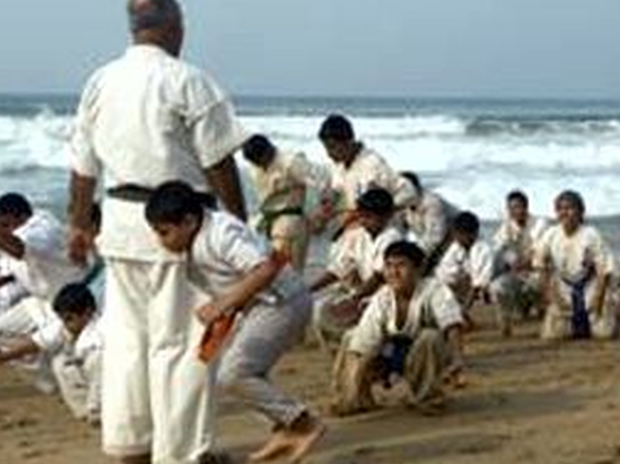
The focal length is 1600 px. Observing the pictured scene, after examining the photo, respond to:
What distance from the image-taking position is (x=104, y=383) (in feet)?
21.2

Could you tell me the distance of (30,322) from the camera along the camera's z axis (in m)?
8.96

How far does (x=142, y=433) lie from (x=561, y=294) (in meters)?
5.22

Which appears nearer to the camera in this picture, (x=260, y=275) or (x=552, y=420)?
(x=260, y=275)

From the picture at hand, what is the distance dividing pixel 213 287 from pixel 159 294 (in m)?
0.22

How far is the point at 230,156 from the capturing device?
6.31 metres

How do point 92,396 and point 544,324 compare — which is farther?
point 544,324

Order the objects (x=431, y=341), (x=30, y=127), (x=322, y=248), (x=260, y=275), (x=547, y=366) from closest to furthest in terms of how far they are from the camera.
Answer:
(x=260, y=275)
(x=431, y=341)
(x=547, y=366)
(x=322, y=248)
(x=30, y=127)

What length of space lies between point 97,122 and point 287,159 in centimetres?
368

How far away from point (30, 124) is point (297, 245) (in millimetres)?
29679

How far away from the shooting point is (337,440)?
23.0 feet

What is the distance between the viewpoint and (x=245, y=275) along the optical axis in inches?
243

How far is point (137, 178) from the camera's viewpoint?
6296 millimetres

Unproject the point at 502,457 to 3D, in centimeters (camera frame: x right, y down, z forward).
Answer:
(79, 93, 657)

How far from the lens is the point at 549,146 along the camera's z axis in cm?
3688

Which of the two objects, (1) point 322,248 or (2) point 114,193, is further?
(1) point 322,248

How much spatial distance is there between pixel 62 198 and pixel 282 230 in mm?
15200

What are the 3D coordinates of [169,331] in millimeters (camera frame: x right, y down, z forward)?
(-552, 392, 6261)

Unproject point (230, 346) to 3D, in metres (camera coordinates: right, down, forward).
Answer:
(-0.32, 0.46, 6.38)

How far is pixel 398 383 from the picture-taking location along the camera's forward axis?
812cm

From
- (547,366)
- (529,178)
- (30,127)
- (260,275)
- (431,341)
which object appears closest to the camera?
(260,275)

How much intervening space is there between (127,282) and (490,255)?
529cm

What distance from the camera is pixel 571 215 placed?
11.1m
